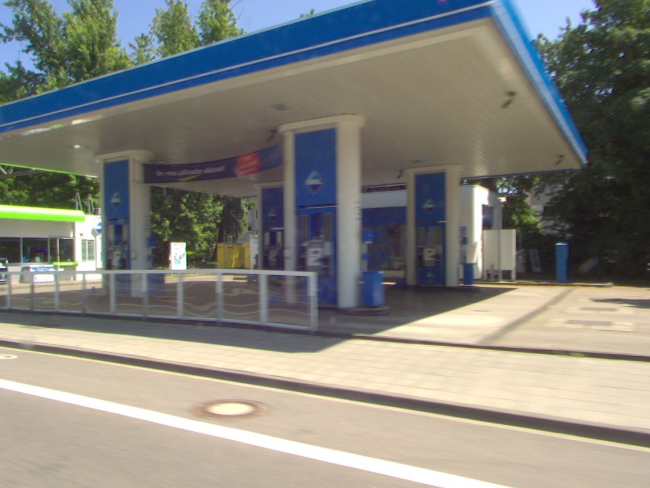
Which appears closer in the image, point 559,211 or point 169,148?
point 169,148

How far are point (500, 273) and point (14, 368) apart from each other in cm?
2199

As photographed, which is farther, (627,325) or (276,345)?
(627,325)

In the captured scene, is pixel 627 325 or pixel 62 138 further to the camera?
pixel 62 138

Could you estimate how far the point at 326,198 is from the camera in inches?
535

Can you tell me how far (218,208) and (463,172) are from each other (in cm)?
2313

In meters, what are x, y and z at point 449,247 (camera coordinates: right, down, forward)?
(4.83, 0.13, 21.17)

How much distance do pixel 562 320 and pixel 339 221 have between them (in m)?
5.56

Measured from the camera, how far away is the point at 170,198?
129ft

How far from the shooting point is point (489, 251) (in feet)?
85.6

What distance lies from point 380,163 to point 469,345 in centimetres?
1295

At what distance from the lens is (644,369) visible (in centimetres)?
671

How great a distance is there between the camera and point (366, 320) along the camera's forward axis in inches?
476

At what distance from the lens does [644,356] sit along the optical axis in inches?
317

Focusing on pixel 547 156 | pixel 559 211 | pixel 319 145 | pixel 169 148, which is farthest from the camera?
pixel 559 211

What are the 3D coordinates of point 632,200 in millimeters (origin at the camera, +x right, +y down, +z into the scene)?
(15139, -2017, 27318)

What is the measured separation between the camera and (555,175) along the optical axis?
86.2 ft

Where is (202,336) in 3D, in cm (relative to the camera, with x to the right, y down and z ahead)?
(-224, 162, 963)

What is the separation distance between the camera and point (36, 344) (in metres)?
9.27

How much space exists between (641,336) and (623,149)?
24.0 metres

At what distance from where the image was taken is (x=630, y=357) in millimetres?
7102

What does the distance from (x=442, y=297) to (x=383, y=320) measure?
23.7ft

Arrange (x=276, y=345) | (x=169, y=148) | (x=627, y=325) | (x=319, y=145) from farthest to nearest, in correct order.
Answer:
(x=169, y=148) → (x=319, y=145) → (x=627, y=325) → (x=276, y=345)
